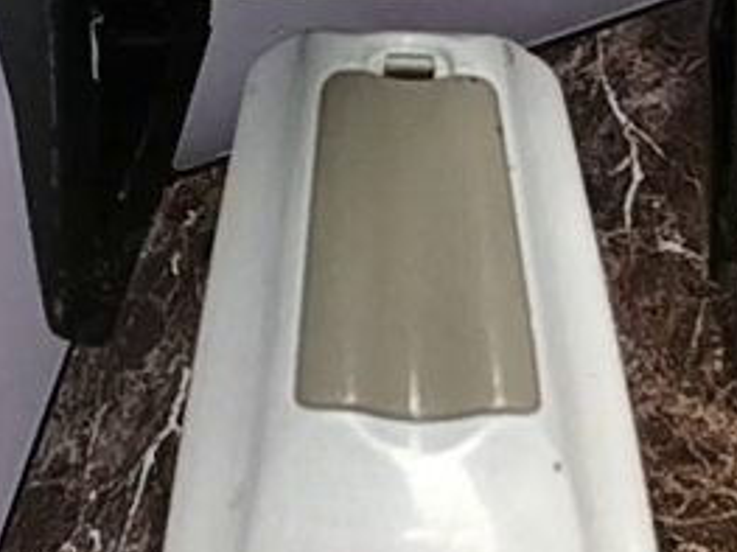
Prompt: Camera-to-surface at column 435, row 79 range in cm? Answer in JSON.
Response: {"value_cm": 12.6}

Prompt: how much behind the surface at column 710, row 346 is the surface at column 32, row 441
I need it in cm. Answer in JSON.
Response: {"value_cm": 30.1}

Prompt: How far apart are the surface at column 435, row 79 and the surface at column 486, row 256 in real space, point to point in cm? Answer in JSON.
Response: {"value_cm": 3.3}

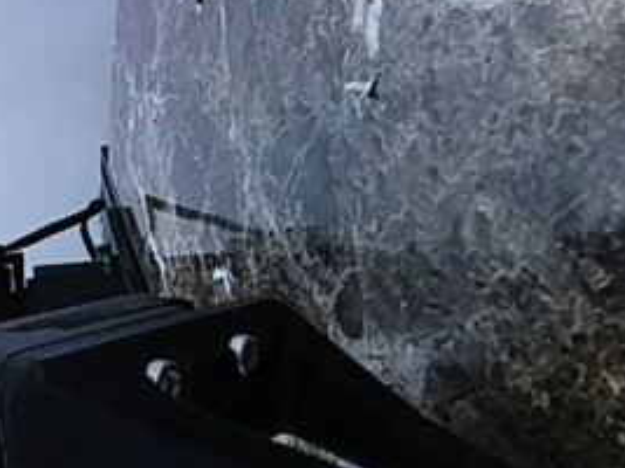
Prompt: Camera-to-surface at column 452, row 319 range in cm? Answer in JSON.
Response: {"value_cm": 14.4}

Prompt: how much behind the surface at column 509, row 174 is the surface at column 312, row 134
I need it in cm. Answer in JSON.
Response: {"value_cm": 8.2}

Prompt: How far apart are the surface at column 24, row 197 and the surface at column 270, row 398 in real space, point to point in cm? Answer in JSON.
Response: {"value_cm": 60.7}

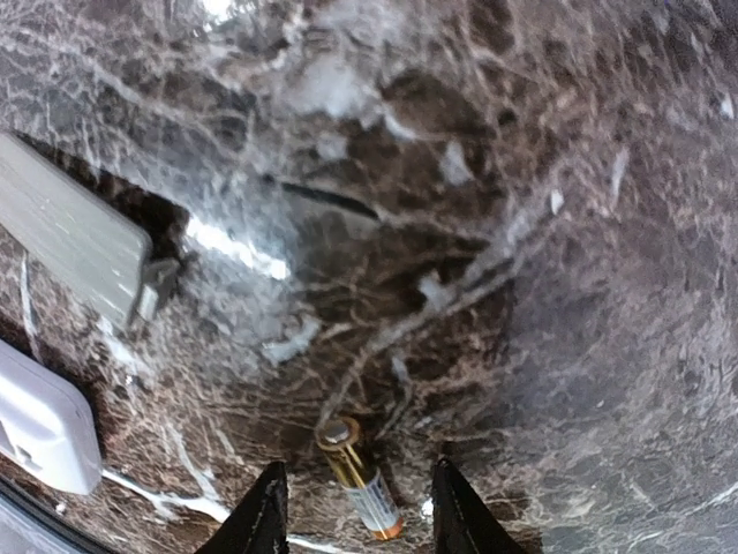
Prompt: Camera-to-surface at column 355, row 225 range in cm? Answer in JSON.
Response: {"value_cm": 6.8}

Prompt: How far apart are the surface at column 692, row 239 and the surface at column 209, row 173 in real space, point to point in cm? Answer in JSON.
Response: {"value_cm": 9.7}

